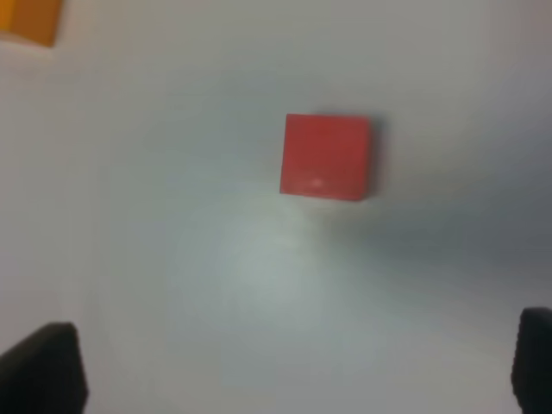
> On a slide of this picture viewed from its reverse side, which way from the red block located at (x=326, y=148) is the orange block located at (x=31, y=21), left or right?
Right
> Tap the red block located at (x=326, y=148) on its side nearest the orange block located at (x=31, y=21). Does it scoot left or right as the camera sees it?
Right
